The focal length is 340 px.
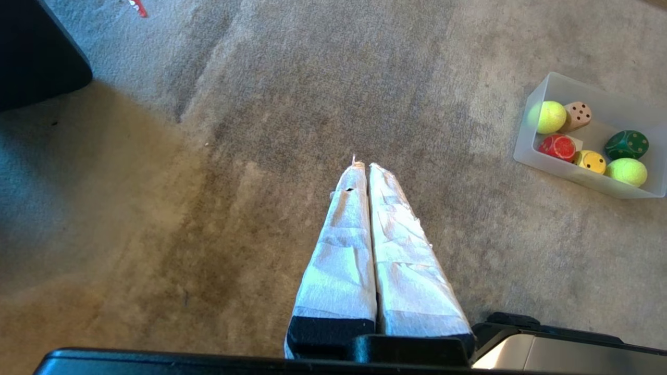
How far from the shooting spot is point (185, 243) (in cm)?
62.0

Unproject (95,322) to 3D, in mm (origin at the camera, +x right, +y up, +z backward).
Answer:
(-409, -225, -583)

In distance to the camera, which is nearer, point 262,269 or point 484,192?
point 262,269

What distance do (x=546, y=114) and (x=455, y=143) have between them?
182 mm

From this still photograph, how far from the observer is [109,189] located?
24.81 inches

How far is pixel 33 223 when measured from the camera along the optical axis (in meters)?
0.612

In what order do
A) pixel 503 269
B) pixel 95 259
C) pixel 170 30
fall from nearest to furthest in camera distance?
pixel 95 259, pixel 503 269, pixel 170 30

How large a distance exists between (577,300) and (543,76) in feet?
1.580

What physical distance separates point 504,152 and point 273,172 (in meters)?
0.479

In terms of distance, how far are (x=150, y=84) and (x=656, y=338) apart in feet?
3.662

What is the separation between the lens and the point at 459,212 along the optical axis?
669 mm

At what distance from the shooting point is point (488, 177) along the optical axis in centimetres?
68.8

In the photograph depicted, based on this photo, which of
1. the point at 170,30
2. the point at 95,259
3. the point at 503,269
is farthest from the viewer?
the point at 170,30

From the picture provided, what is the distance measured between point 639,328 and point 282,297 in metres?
0.694

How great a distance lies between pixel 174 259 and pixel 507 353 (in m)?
0.543

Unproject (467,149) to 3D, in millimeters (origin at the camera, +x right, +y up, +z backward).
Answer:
(283, 91, -697)

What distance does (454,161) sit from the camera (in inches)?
27.16

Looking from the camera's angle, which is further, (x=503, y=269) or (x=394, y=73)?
(x=394, y=73)

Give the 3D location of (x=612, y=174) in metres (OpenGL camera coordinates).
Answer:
(0.561, 0.038, -0.664)

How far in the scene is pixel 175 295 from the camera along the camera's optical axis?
60.0cm

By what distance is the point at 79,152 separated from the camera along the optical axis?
0.644 meters

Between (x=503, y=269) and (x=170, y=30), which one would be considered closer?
(x=503, y=269)

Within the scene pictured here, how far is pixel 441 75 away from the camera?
0.729 meters
